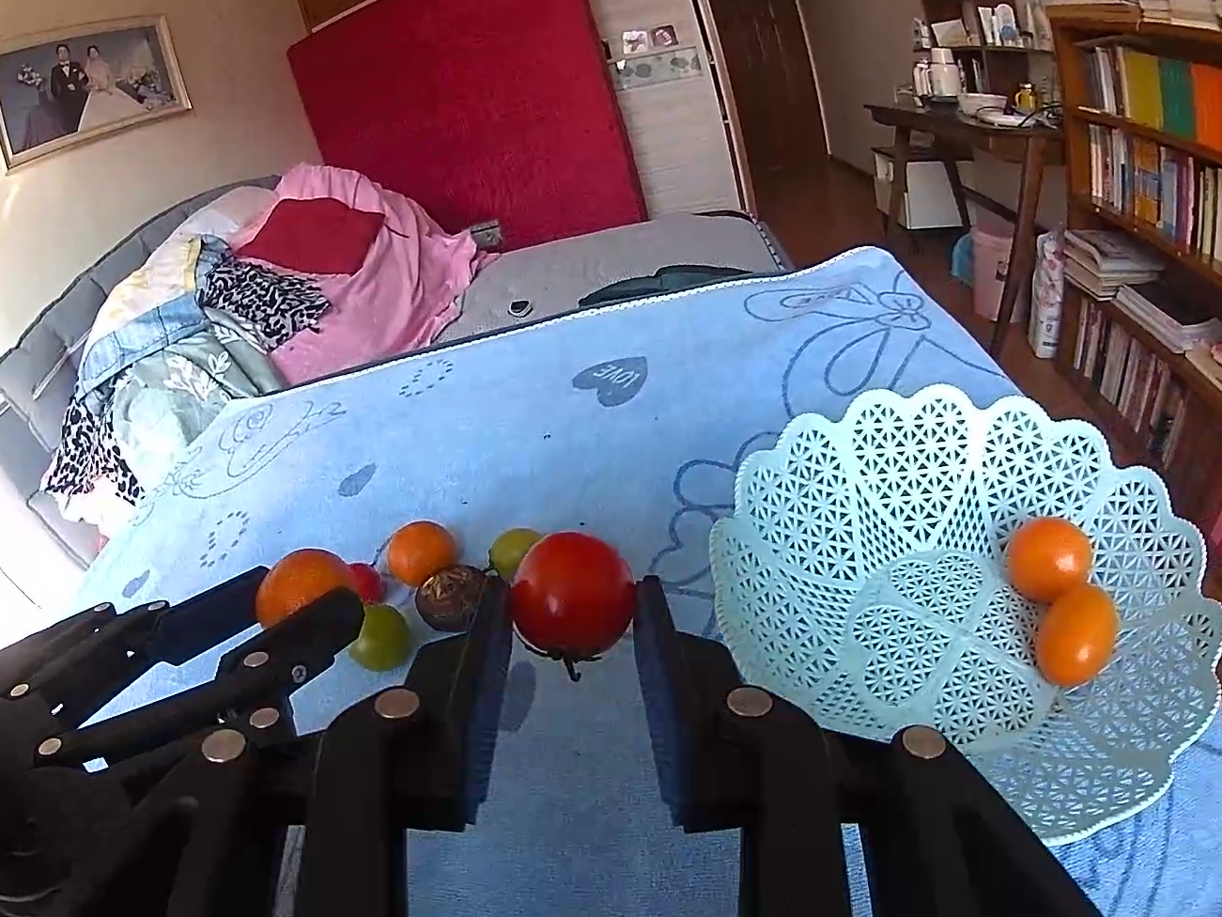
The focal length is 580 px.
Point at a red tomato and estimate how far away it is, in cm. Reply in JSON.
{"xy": [571, 591], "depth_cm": 11.3}
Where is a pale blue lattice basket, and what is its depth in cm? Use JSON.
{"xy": [863, 596], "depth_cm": 22.1}
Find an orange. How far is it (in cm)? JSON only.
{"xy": [1045, 549], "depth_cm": 17.5}
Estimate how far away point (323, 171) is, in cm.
199.0
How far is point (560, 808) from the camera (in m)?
0.195
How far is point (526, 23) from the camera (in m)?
2.384
